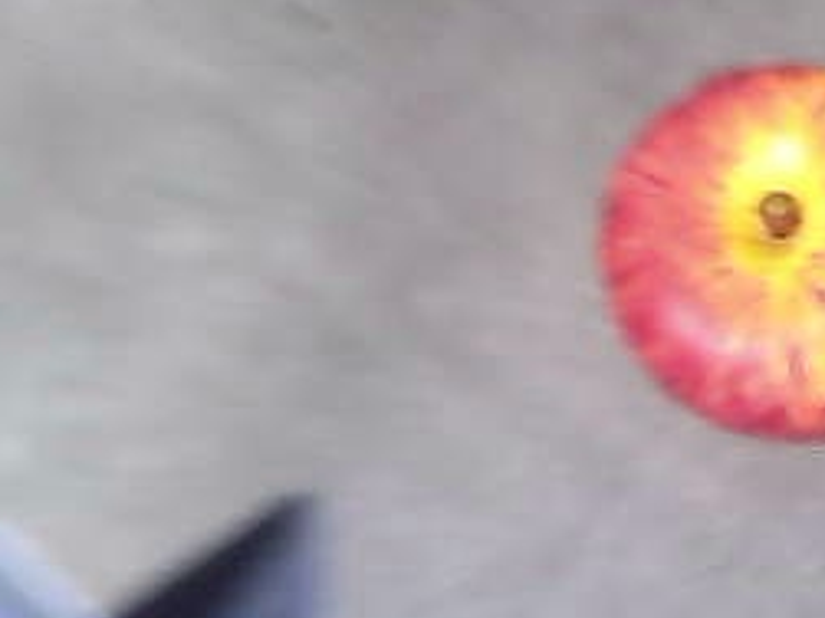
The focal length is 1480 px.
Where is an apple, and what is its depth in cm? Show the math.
Pixel: (793, 254)
Edge pixels: (797, 67), (797, 438)
Size in the image = 438 − 67 = 371 px
True size ≈ 6.8 cm
Distance = focal length × true size ÷ size in the image = 1480 × 6.8 ÷ 371 = 27.1 cm
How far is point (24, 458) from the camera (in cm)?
37.8
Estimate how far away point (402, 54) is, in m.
0.36
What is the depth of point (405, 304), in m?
0.35
